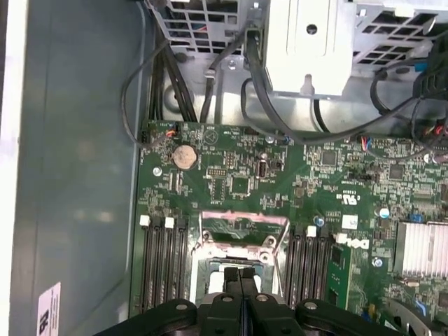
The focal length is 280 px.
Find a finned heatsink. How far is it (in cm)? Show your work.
Pixel: (422, 243)
Opposite edges: (420, 275), (422, 224)
Size in the image = sqrt((422 - 420)^2 + (275 - 224)^2) = 51 px
Physical size ≈ 4.3 cm
Depth = focal length * physical size / size in the image = 280 * 4.3 / 51 = 23.6 cm
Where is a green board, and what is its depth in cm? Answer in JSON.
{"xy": [234, 171], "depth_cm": 23.9}
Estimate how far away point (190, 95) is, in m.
0.255
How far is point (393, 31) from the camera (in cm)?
18.3
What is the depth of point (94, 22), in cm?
15.2
